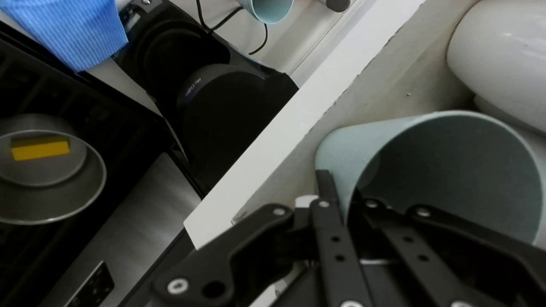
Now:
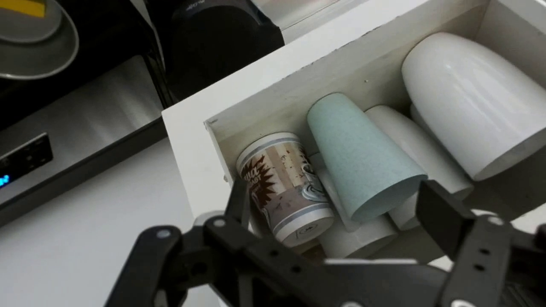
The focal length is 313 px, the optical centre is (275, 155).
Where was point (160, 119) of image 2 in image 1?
hidden
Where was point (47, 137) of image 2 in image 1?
[104, 265]
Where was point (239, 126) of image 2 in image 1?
hidden
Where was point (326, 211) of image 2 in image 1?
hidden
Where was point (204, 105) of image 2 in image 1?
[227, 199]
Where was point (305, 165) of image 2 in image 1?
hidden
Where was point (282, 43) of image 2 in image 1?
[295, 88]
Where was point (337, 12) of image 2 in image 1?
[340, 32]
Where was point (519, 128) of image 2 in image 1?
out of view
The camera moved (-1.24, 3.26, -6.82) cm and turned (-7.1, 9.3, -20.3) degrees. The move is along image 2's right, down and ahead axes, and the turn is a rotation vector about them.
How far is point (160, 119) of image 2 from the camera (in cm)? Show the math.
In image 1: hidden, so can't triangulate
Depth by eye ≈ 59.6 cm
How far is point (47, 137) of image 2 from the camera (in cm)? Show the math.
In image 1: (104, 265)
Lens distortion: small
With the camera's turn undone = (104, 265) rotated by (7.1, -9.3, 20.3) degrees = (13, 153)
Parallax in x = 13 − 47 = -34 px
Pixels from centre = 13 − 275 = -262 px
Depth = (focal length × move right − pixels from centre × move ahead) / parallax = (313 × (-1.24) − (-262) × (-6.82)) / (-34) = (-388.12 − 1786.84) / (-34) = -2174.96 / (-34) = 64.0 cm
